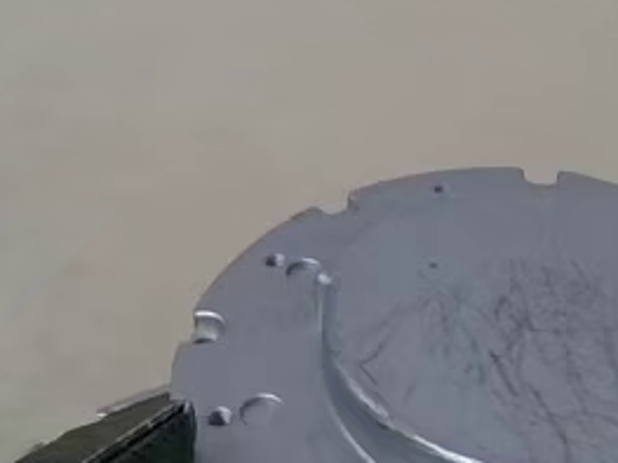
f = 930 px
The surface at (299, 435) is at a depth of 10.3 centimetres.
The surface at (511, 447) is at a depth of 9.3 centimetres.
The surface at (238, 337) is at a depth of 11.5 centimetres.
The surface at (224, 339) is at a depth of 11.5 centimetres.
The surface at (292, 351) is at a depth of 11.2 centimetres.
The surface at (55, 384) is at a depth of 18.0 centimetres.
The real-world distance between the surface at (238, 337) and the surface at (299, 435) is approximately 1.7 centimetres.
